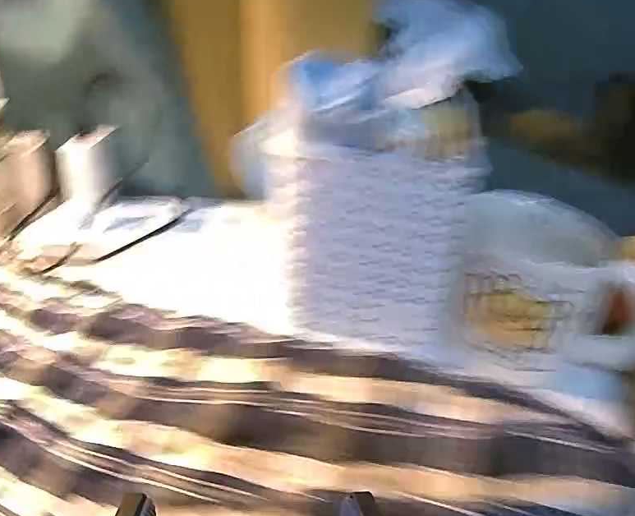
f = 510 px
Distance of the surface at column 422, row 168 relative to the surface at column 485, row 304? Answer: roughly 8.7cm
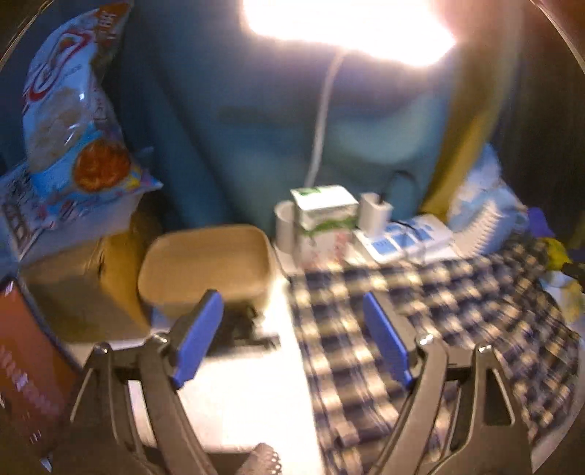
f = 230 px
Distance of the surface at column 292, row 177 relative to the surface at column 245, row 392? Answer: roughly 25.1cm
